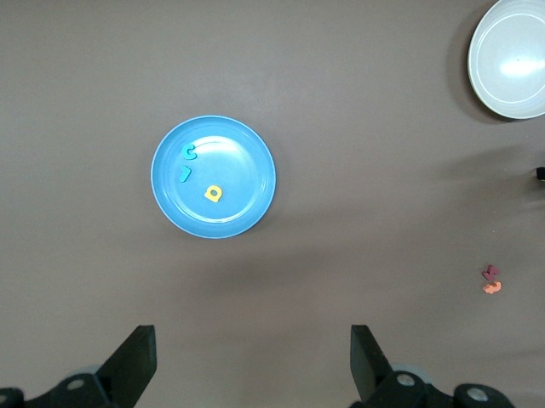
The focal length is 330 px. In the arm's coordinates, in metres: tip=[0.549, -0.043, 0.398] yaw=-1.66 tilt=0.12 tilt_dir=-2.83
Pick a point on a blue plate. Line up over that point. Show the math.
Blue plate: at (213, 166)
Spot straight below the gripper: (257, 198)
Error right in the image ≈ -0.071 m
Error up in the image ≈ 0.054 m
Image right, in the arm's axes = (cos(yaw), sin(yaw)) = (cos(-1.66), sin(-1.66)) = (-0.089, -0.996)
Image up, in the arm's axes = (-sin(yaw), cos(yaw)) = (0.996, -0.089)
Move = error right × image right + error up × image up = -0.071 × (-0.089, -0.996) + 0.054 × (0.996, -0.089) = (0.060, 0.066) m
New position = tip + move = (0.549, -0.043) + (0.060, 0.066) = (0.609, 0.023) m
Length of the move = √(0.060² + 0.066²) = 0.089 m
Lined up before moving (within 0.02 m)? 0.089 ≥ 0.02, so no
